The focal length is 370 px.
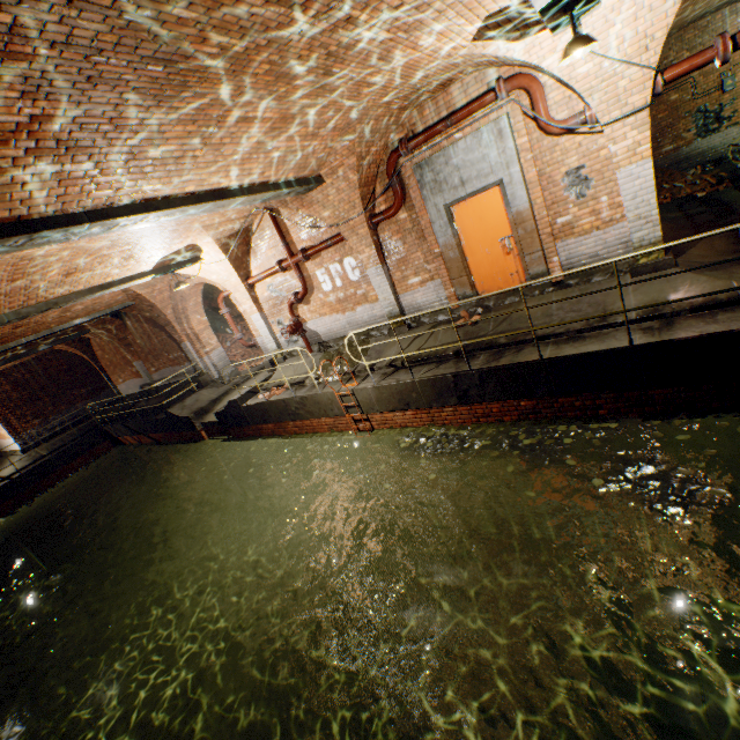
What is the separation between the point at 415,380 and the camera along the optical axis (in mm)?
7629

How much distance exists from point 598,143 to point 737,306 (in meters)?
3.38

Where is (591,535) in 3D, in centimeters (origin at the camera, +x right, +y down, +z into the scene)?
(443, 332, 741)

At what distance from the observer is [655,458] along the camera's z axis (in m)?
6.05

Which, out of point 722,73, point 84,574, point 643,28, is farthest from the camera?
point 84,574

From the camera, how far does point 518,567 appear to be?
809 cm

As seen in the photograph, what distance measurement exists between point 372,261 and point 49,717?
605 inches

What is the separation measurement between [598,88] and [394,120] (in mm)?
3429

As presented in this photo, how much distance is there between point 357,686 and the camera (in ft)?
25.9

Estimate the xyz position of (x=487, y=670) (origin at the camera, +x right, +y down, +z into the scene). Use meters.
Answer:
(2.25, 5.76, 7.10)

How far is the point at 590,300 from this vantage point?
6938mm

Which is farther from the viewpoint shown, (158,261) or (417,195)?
(158,261)

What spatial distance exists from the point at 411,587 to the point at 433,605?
72 centimetres

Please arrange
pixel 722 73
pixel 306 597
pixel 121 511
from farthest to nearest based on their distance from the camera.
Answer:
pixel 121 511 > pixel 722 73 > pixel 306 597

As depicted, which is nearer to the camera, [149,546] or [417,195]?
[417,195]

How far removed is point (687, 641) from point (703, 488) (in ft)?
8.28

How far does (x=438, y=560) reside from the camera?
917 centimetres

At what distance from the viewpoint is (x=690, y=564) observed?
254 inches

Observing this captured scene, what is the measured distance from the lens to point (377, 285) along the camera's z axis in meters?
9.45

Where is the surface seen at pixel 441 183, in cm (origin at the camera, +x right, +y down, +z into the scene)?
(148, -387, 768)

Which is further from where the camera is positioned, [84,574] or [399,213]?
[84,574]

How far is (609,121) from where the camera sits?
580 cm

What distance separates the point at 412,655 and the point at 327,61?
10343 mm
